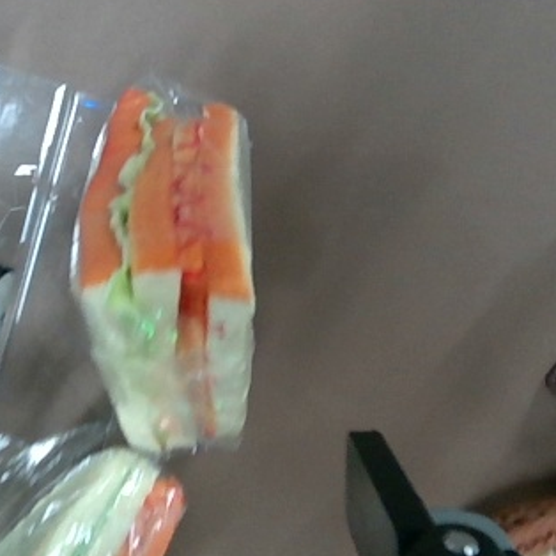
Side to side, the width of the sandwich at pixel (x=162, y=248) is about 1.9 inches.
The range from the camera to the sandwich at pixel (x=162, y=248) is 7.3 inches.
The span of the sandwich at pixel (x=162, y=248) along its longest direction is 5.6 inches.
